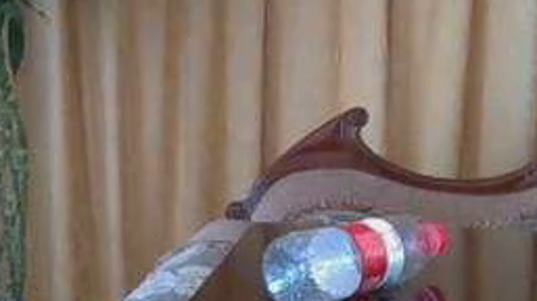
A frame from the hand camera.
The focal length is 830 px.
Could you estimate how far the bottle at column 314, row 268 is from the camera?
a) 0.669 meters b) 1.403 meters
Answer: a)
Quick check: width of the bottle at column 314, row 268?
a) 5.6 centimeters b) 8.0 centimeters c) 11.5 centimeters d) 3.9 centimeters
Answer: a)
